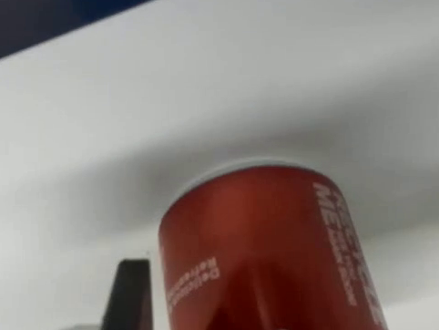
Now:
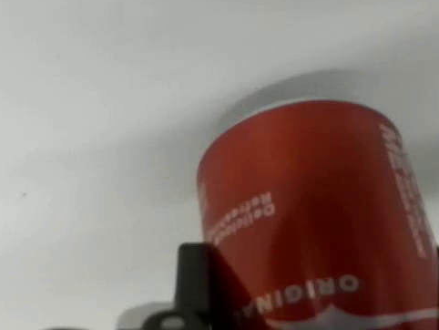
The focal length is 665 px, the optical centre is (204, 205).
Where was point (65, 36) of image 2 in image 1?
[215, 116]
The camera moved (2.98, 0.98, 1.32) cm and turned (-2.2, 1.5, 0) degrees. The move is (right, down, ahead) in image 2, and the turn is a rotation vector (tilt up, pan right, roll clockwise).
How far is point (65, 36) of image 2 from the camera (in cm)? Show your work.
Same point in image 1: (215, 116)
Lens distortion: small
With the camera's turn undone = (215, 116) rotated by (2.2, -1.5, 0) degrees = (198, 90)
Parallax in x = 198 - 65 = 133 px
Pixels from centre = 198 - 204 = -6 px
Depth = (focal length × move right - pixels from centre × move ahead) / parallax = (665 × 2.98 - (-6) × 1.32) / 133 = (1981.7 - (-7.92)) / 133 = 1989.62 / 133 = 15.0 cm
